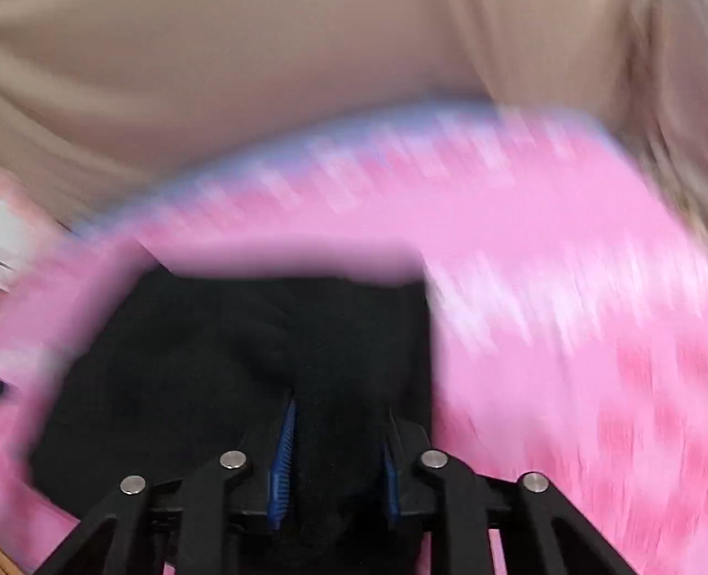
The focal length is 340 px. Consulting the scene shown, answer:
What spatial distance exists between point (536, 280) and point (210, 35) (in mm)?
478

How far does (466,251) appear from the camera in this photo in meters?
0.25

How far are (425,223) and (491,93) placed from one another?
330mm

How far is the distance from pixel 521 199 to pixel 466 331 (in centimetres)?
16.4

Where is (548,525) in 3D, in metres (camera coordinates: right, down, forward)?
(0.043, 0.049, 0.049)

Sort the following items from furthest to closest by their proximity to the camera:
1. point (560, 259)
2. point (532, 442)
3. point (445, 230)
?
point (445, 230)
point (560, 259)
point (532, 442)

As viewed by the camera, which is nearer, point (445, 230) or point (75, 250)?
point (445, 230)

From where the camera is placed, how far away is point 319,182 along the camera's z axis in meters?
0.40

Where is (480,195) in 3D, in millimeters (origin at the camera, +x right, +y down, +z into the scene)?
(121, -88, 299)

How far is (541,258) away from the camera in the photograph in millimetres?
223

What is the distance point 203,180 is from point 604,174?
0.62 meters

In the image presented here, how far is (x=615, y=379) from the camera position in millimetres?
147

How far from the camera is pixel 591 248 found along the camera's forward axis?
218 mm

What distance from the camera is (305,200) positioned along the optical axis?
380mm

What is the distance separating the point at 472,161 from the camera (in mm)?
351

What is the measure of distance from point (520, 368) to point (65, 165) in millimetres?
857

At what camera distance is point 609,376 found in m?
0.15

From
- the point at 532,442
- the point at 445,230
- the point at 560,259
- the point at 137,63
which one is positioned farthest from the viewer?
the point at 137,63

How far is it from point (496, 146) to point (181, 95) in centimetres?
45.1

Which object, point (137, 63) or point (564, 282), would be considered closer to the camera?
point (564, 282)

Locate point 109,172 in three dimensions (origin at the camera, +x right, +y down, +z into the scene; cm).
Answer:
(-50.2, -25.1, 53.8)

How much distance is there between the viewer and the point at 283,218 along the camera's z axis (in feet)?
1.19

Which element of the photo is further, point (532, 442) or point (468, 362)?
point (468, 362)
